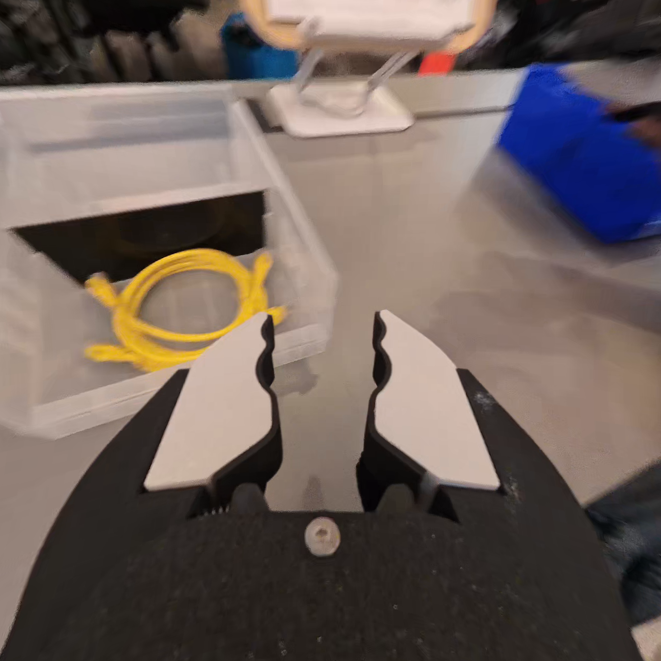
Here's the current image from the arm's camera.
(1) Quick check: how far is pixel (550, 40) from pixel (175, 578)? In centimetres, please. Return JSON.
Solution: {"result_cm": 410.7}
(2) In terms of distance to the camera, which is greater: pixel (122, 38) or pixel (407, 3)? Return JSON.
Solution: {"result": "pixel (122, 38)"}
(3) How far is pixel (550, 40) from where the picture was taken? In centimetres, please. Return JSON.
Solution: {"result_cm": 260.3}
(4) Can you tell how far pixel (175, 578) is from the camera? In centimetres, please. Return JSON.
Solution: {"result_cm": 4.3}
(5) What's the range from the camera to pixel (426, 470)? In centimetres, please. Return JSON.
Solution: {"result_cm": 6.3}
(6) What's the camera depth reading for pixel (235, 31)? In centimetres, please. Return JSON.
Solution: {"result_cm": 174.3}
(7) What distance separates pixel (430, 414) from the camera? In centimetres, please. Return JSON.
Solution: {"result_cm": 7.6}
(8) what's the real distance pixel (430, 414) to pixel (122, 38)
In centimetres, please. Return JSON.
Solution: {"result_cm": 325.6}
